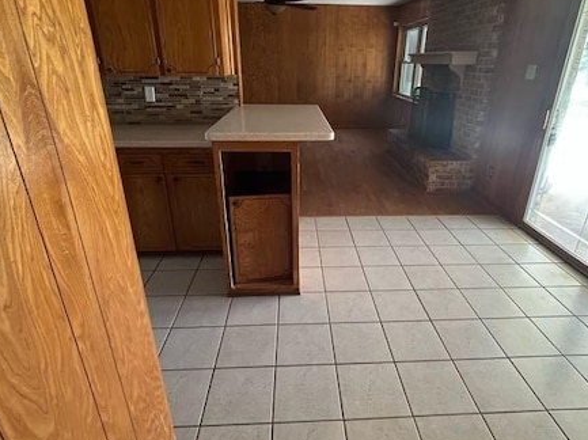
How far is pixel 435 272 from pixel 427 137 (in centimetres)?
277

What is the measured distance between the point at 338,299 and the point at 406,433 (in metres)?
0.91

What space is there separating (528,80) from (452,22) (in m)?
2.02

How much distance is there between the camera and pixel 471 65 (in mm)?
3946

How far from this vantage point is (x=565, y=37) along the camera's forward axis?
2.56 metres

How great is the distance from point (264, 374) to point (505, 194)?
113 inches

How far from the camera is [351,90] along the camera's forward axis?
7.58m

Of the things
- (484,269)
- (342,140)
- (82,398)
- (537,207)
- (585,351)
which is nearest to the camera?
(82,398)

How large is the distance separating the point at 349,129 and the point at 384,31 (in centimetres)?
206

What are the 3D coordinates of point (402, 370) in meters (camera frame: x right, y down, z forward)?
(0.54, 0.73, 1.78)

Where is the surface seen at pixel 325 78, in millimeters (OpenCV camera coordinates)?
(685, -2972, 7496)

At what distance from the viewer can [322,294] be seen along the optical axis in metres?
2.36

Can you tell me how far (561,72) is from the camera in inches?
103

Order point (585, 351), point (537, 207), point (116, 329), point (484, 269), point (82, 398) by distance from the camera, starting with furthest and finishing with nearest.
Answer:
point (537, 207)
point (484, 269)
point (585, 351)
point (116, 329)
point (82, 398)

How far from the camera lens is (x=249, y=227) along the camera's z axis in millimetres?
2218

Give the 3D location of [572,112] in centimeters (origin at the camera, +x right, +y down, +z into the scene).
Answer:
(216, -83, 265)

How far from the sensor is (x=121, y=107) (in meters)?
2.91

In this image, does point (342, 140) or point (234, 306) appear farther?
point (342, 140)

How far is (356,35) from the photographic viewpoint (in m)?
7.23

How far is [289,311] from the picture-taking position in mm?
2210

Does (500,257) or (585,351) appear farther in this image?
(500,257)

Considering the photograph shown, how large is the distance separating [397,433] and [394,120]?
23.0ft

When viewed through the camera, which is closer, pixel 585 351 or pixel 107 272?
pixel 107 272
